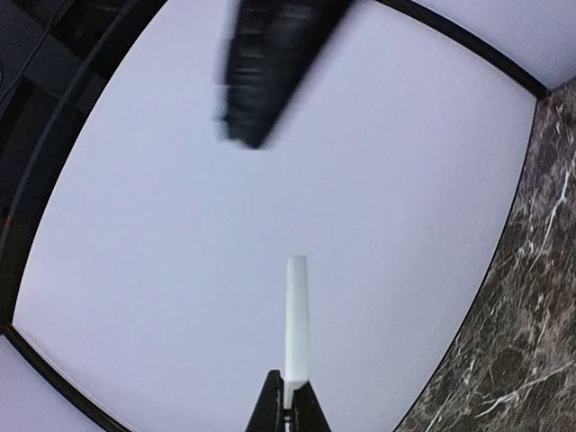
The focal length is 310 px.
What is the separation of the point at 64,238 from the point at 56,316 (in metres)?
0.199

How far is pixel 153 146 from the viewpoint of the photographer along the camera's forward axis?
60.7 centimetres

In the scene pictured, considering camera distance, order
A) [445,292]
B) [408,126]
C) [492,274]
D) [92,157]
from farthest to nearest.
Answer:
[92,157], [408,126], [445,292], [492,274]

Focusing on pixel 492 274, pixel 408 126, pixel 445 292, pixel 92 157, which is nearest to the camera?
pixel 492 274

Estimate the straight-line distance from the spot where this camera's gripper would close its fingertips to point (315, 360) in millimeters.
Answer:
507

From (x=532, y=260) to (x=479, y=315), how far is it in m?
0.141

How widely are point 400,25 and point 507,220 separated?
50.0 centimetres

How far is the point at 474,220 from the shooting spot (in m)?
0.538

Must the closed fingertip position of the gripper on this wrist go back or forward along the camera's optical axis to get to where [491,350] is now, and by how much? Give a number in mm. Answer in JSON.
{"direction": "forward", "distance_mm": 281}

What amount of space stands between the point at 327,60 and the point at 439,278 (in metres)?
0.501

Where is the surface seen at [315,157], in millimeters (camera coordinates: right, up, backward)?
(66, 114, -579)

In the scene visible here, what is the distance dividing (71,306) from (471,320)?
853 mm

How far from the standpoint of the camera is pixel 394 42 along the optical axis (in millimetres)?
588

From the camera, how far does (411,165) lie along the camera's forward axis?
0.562 metres

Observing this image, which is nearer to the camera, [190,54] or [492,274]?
[492,274]

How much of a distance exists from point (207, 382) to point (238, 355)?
9.5 centimetres

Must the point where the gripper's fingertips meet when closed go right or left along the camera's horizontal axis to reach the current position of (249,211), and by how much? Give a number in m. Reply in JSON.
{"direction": "left", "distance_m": 0.061}

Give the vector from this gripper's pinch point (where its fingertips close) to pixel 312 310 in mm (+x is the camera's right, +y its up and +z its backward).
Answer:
(57, -119, -463)

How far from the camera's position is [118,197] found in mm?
603

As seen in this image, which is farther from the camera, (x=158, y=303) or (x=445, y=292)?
(x=158, y=303)

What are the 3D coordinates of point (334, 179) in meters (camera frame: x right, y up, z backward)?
(0.101, 0.071, -0.572)

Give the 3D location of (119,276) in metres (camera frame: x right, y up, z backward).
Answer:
(-0.344, -0.127, -0.589)

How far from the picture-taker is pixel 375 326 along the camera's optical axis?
54.0 centimetres

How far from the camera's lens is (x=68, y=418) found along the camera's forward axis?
19.58 inches

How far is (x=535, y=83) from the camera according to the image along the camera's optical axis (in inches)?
20.71

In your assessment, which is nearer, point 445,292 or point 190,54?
point 445,292

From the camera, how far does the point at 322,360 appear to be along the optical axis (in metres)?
0.543
